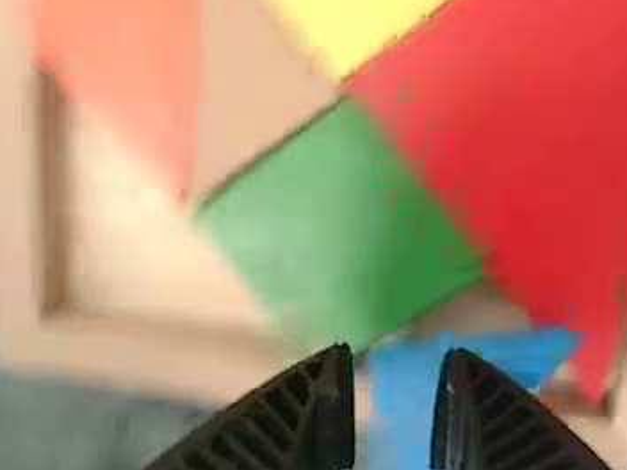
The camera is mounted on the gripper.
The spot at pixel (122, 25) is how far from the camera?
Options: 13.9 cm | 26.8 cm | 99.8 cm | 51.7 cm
13.9 cm
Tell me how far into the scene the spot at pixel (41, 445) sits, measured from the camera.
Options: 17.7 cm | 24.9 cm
17.7 cm
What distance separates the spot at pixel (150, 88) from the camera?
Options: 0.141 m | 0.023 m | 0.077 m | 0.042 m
0.141 m
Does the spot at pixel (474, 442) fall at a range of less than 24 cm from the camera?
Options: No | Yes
Yes
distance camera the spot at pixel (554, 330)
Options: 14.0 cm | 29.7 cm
14.0 cm
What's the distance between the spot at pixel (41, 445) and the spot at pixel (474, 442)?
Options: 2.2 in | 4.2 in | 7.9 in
4.2 in
